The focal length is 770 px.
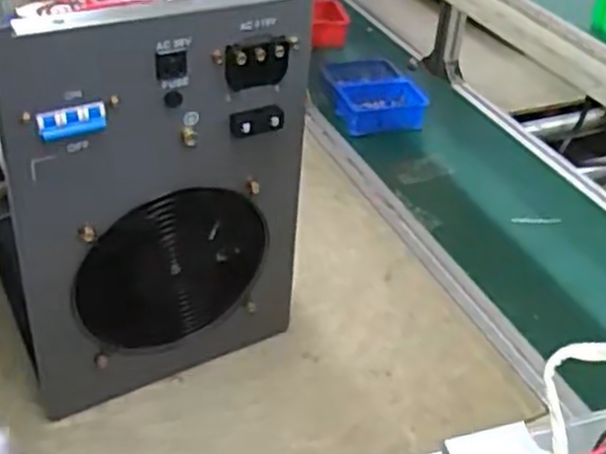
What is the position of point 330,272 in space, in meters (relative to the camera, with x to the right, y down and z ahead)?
(0.040, 0.060, 1.074)

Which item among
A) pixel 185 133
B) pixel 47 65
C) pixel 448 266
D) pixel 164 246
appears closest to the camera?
pixel 47 65

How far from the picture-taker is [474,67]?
5.362 feet

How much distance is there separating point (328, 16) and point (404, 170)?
0.526 m

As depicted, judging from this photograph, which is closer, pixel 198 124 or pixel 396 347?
pixel 198 124

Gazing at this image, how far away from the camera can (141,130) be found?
686 millimetres

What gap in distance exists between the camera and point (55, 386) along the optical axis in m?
0.836

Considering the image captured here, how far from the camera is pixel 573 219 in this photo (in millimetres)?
1175

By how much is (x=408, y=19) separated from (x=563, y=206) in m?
0.930

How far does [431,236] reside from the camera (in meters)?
1.131

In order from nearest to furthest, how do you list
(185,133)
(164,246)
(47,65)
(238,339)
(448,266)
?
(47,65), (185,133), (164,246), (238,339), (448,266)

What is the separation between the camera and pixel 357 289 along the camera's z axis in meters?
1.042

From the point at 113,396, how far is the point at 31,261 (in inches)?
8.80

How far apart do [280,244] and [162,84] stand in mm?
262

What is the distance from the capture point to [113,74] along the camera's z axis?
0.640m

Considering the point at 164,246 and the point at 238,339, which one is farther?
the point at 238,339

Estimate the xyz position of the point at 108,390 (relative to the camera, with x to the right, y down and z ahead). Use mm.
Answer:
(-203, 170, 861)

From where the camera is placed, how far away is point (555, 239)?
1.147 metres

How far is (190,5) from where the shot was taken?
2.113 ft

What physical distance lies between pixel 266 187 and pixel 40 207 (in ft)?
0.719

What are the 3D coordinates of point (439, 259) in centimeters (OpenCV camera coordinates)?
(19.8, 4.5, 110.0)

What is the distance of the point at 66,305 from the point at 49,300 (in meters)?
0.017

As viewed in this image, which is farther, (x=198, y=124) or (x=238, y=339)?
(x=238, y=339)
